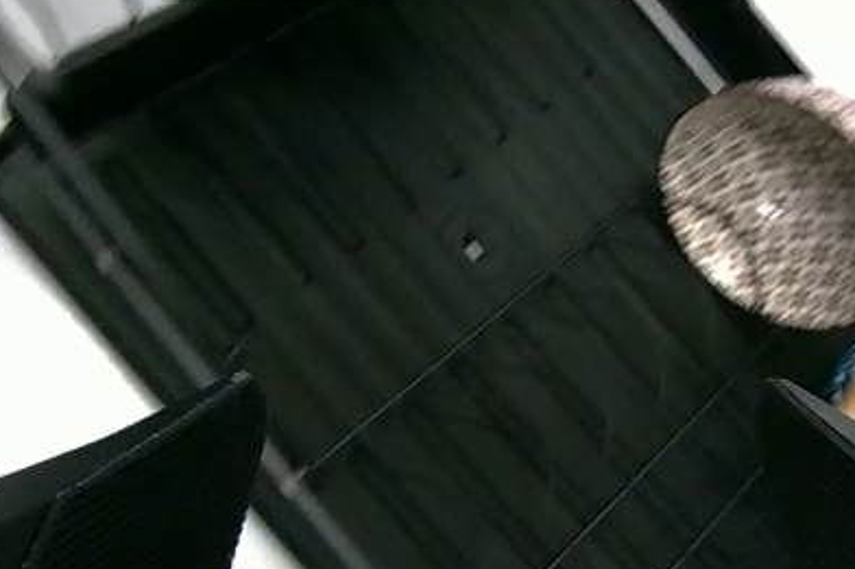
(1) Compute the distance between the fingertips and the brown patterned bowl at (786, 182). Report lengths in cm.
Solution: 28.7 cm
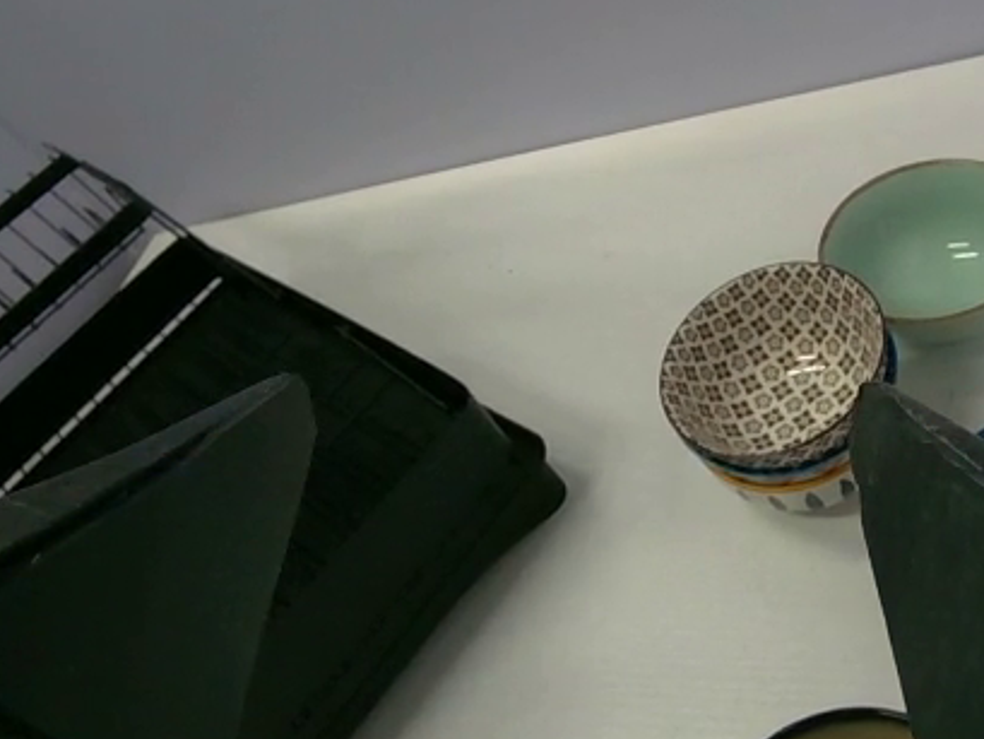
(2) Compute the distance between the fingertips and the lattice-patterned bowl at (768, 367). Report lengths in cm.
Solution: 34.5 cm
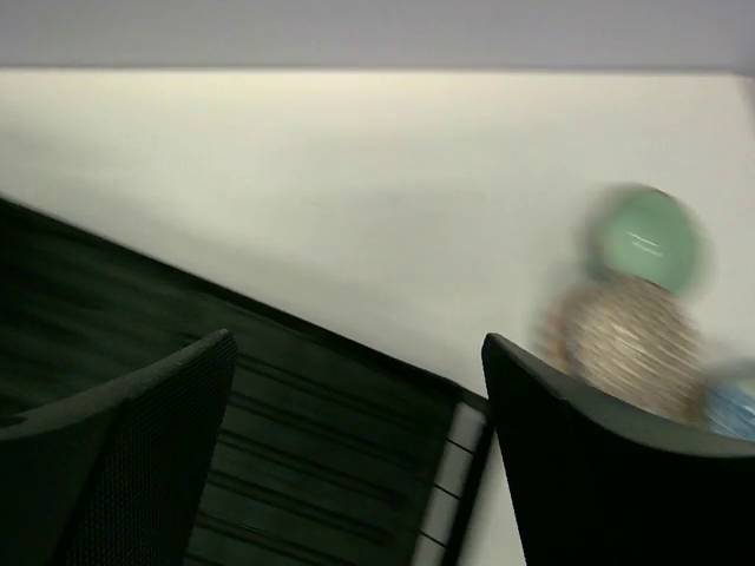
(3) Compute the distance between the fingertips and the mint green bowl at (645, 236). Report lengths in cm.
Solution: 43.6 cm
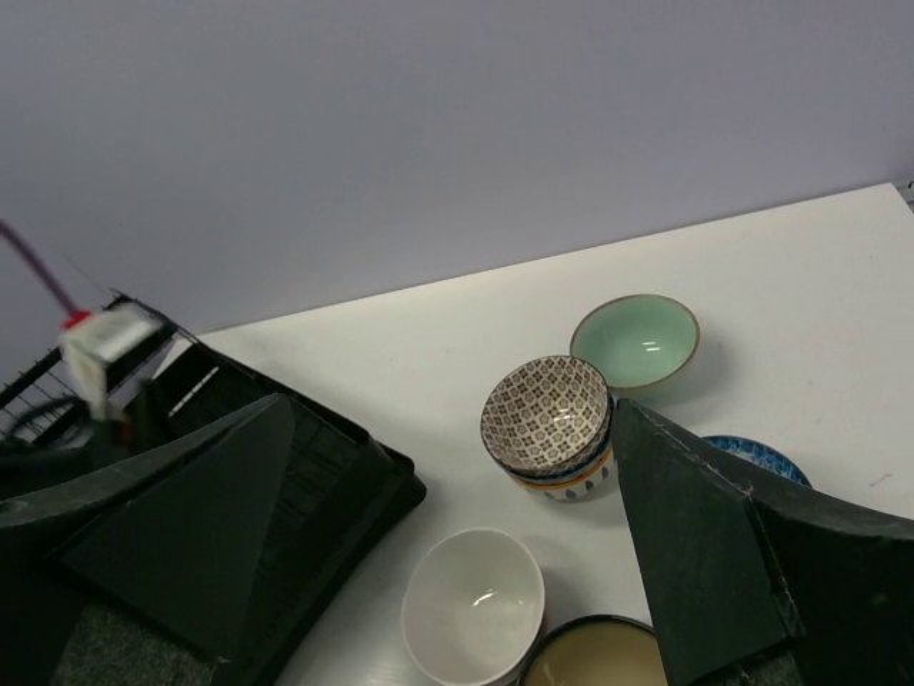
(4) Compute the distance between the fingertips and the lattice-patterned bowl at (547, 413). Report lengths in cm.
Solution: 37.0 cm
